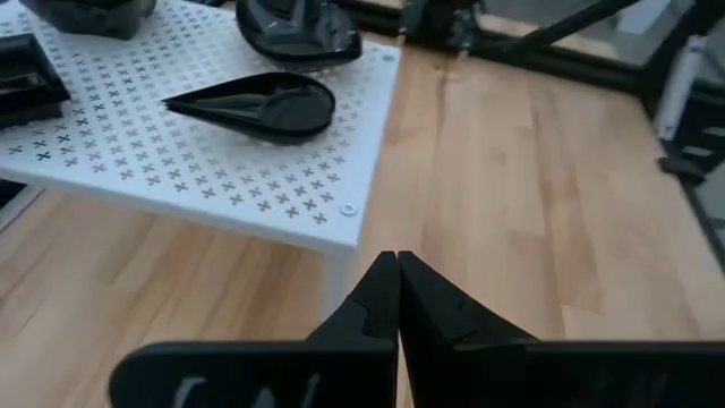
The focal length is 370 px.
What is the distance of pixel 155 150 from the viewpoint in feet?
0.727

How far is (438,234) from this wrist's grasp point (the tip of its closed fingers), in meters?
0.280

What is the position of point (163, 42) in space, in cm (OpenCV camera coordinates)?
(-16.2, -13.3, 29.2)

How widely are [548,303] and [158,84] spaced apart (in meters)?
0.378

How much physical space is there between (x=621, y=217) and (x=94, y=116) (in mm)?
523

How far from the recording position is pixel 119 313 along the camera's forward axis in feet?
0.953

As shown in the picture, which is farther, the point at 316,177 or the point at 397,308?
the point at 316,177

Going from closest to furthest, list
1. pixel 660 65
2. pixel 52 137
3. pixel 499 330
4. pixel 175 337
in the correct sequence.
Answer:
pixel 499 330, pixel 52 137, pixel 175 337, pixel 660 65

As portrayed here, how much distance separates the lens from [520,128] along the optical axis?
0.515 meters

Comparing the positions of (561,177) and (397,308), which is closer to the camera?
(397,308)

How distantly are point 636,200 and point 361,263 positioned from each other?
36.4 cm

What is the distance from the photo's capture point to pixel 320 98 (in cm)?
24.4

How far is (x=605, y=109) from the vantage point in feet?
1.898

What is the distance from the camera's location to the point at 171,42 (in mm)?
294

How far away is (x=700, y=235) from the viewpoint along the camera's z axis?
0.432 metres

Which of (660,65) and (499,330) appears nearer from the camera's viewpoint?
(499,330)

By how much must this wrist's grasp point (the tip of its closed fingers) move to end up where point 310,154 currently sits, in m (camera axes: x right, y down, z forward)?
(-0.045, -0.053, 0.126)

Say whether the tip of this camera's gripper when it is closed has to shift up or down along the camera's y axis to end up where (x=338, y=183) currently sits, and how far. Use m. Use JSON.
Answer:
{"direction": "up", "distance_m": 0.034}

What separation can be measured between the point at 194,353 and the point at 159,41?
1.089 feet

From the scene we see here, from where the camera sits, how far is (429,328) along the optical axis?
0.070m

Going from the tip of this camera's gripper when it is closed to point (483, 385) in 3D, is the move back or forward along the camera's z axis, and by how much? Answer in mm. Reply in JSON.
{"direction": "back", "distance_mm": 61}

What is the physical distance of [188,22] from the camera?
31.5 centimetres

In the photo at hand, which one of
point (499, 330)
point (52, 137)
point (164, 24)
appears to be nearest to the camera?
point (499, 330)

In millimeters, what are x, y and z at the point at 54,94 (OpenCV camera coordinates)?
(-189, -69, 220)

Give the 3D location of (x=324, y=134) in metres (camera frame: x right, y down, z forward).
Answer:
(-0.028, -0.050, 0.250)

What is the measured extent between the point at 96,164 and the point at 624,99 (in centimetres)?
72.6

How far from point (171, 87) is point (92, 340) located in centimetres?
19.9
